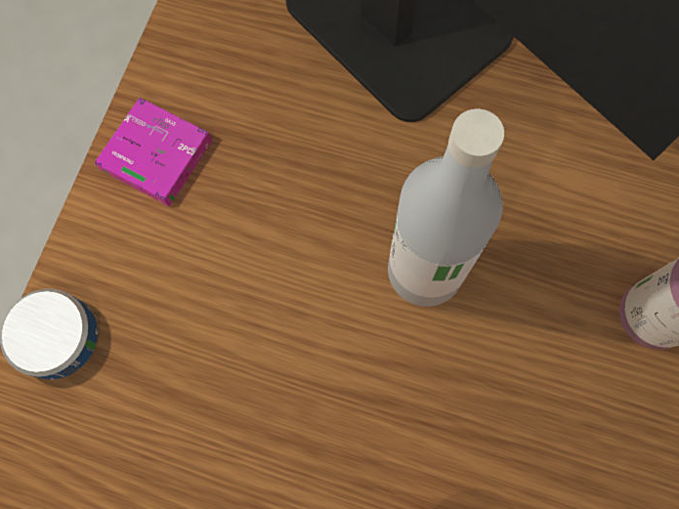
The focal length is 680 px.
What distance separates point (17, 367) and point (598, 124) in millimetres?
634

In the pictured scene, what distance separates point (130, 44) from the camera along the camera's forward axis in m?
1.825

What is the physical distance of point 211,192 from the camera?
71.7cm

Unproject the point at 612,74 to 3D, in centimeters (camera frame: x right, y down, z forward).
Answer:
(21.5, -14.2, 54.6)

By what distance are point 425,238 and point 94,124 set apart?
1.478m

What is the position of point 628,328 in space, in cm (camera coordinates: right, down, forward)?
(27.7, 7.1, 65.8)

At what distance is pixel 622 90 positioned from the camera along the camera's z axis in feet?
1.800

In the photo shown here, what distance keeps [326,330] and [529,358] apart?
7.76 inches

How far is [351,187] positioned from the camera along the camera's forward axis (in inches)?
28.16

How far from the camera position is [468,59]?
0.744 metres

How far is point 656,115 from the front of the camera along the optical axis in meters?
0.538

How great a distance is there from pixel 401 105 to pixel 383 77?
38 mm

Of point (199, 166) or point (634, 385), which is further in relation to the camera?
point (199, 166)

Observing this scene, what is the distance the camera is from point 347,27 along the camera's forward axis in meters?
0.759

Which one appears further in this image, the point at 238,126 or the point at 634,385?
the point at 238,126

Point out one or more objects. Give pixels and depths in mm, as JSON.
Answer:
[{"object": "bottle", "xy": [447, 213], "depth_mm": 470}, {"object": "box", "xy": [153, 151], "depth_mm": 708}, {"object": "can", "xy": [49, 334], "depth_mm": 641}]

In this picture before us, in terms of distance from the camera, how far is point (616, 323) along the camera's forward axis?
26.32 inches
